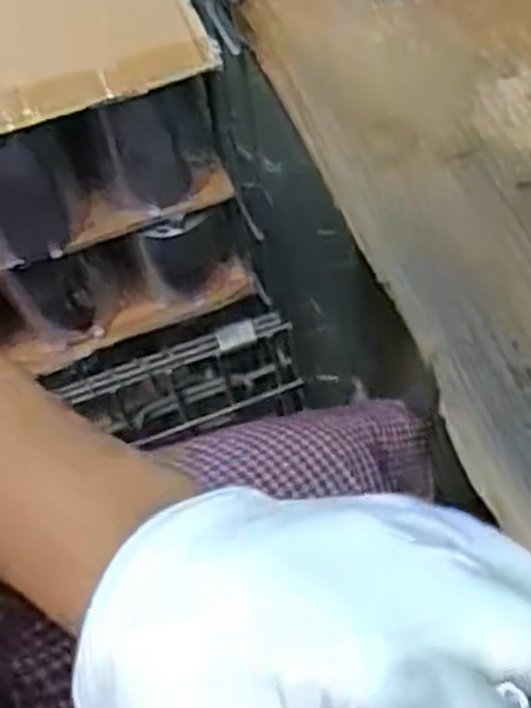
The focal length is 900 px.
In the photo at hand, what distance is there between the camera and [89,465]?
0.276 m

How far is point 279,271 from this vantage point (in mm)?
1409

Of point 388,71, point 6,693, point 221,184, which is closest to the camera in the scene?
point 6,693

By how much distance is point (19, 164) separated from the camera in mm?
588

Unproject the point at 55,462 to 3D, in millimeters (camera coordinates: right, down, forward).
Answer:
(-62, 31, 278)

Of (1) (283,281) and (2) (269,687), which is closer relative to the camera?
(2) (269,687)

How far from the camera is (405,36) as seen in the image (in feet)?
1.750

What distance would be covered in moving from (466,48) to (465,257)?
0.154m

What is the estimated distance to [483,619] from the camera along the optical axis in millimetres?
194

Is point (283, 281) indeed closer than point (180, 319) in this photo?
No

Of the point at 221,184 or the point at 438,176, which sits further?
the point at 221,184

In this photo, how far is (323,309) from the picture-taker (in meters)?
1.407

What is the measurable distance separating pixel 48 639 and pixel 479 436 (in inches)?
9.16

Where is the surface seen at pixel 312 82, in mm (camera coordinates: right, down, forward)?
(28, -165, 533)

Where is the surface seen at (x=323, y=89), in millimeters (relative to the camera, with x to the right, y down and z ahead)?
(35, -160, 531)

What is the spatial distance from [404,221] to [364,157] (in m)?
0.050

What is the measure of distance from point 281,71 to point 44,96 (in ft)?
0.468

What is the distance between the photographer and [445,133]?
1.605 feet

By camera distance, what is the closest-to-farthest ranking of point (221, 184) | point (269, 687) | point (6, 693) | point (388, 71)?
point (269, 687) → point (6, 693) → point (388, 71) → point (221, 184)

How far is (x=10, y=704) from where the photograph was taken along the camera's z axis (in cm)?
44.5

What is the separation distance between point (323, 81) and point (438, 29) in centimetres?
7.9

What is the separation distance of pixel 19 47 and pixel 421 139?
18.08 inches

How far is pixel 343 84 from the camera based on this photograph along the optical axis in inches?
20.70
